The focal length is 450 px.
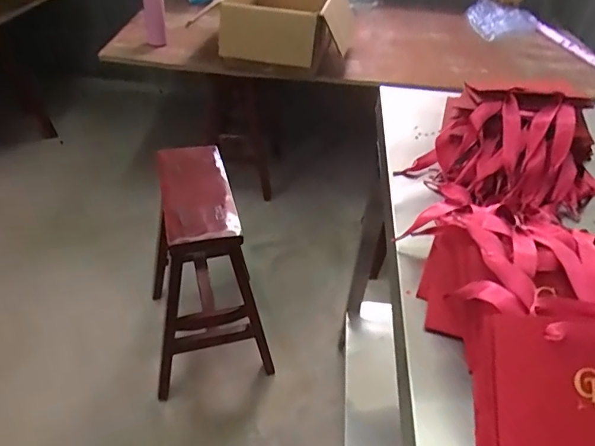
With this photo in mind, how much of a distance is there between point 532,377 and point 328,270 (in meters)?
1.47

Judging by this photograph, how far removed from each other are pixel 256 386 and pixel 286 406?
113mm

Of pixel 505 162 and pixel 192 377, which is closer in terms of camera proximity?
pixel 505 162

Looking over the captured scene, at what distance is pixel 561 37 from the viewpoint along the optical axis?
7.161 ft

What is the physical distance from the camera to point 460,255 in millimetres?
447

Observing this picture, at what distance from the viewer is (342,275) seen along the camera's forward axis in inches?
69.56

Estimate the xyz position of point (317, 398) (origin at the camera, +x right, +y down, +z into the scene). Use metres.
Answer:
(0.057, 0.486, 1.247)

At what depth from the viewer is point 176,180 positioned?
1.13 meters

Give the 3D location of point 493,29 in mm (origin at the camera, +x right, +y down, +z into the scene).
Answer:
(983, -971, 2253)

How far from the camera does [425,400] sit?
2.249 ft

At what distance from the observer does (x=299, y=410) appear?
1.21m

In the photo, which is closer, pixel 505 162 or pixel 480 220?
pixel 480 220

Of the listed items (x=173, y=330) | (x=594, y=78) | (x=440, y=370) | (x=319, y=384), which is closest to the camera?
(x=440, y=370)

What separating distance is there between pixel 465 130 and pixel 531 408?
385 millimetres

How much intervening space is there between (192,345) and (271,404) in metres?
0.27

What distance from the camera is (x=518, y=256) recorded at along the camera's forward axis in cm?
42.1

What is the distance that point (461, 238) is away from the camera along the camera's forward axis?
17.73 inches

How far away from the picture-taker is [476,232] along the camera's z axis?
440 mm

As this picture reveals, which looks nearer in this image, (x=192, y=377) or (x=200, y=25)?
(x=192, y=377)

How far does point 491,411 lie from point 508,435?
1.8cm

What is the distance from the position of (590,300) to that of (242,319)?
2.923ft

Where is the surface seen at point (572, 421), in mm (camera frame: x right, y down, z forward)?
(202, 145, 329)

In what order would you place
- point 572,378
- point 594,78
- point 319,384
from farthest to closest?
point 594,78 > point 319,384 > point 572,378
